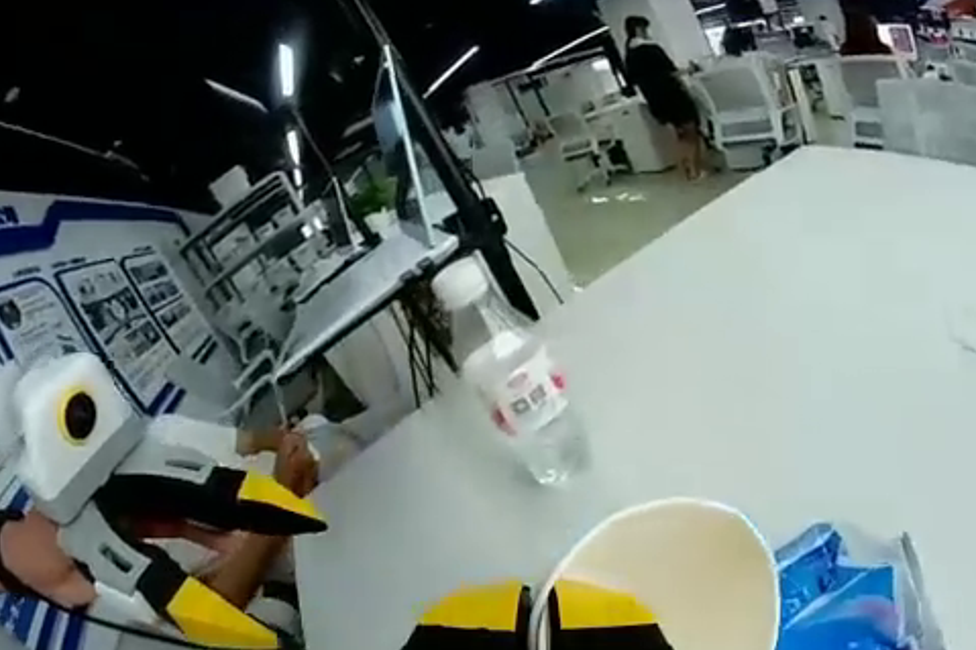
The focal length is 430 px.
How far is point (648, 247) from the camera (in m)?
0.596
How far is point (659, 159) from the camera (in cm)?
358.3
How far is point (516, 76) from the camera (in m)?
4.372
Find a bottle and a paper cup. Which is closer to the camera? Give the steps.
Bottle: pixel (508, 365), depth ≈ 26.0 cm
Paper cup: pixel (689, 555), depth ≈ 10.9 cm
Comparison: 10.9 < 26.0
Closer: paper cup
